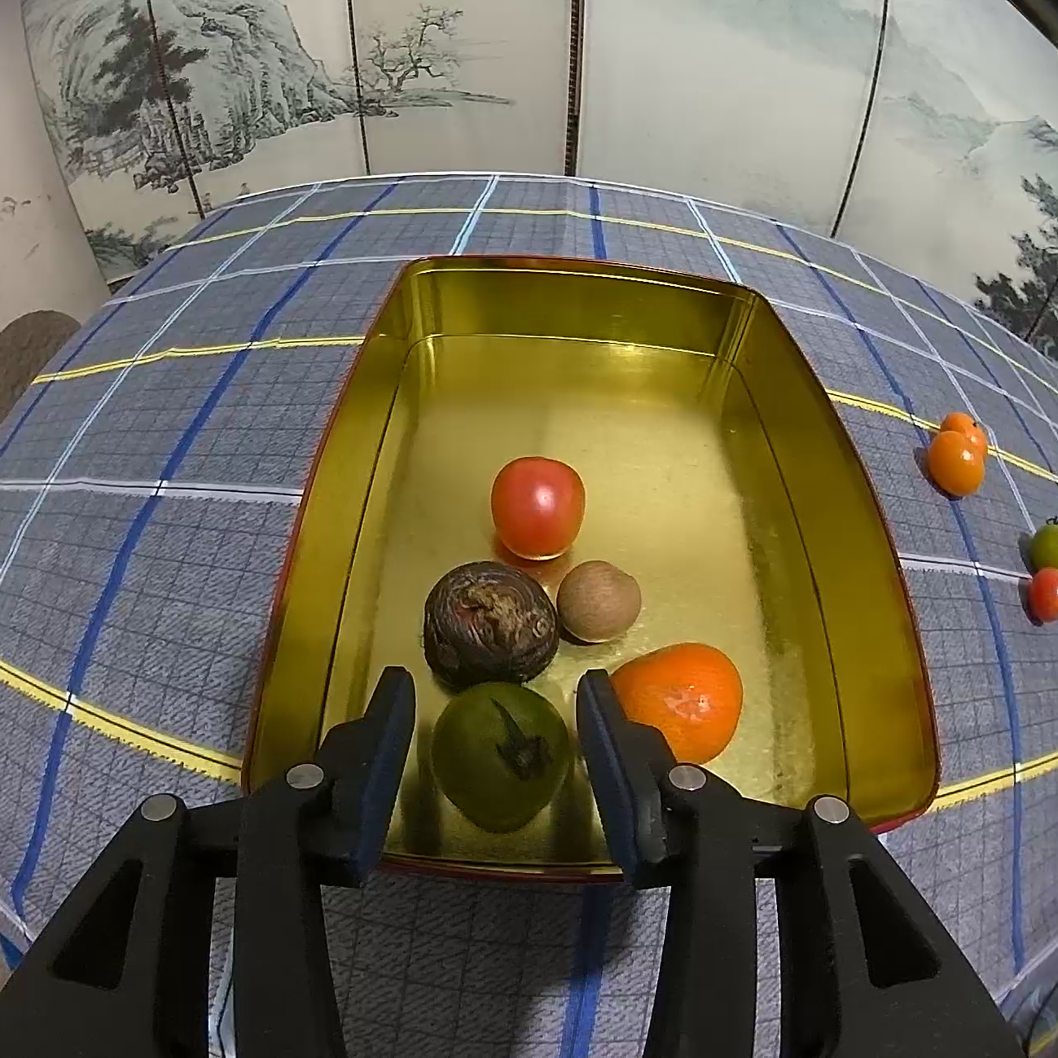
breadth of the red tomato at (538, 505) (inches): 1.2
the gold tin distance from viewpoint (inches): 6.3
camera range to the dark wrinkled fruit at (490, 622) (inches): 5.3
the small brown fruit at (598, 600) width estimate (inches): 1.0
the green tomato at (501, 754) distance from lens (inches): 4.4
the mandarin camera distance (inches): 4.6
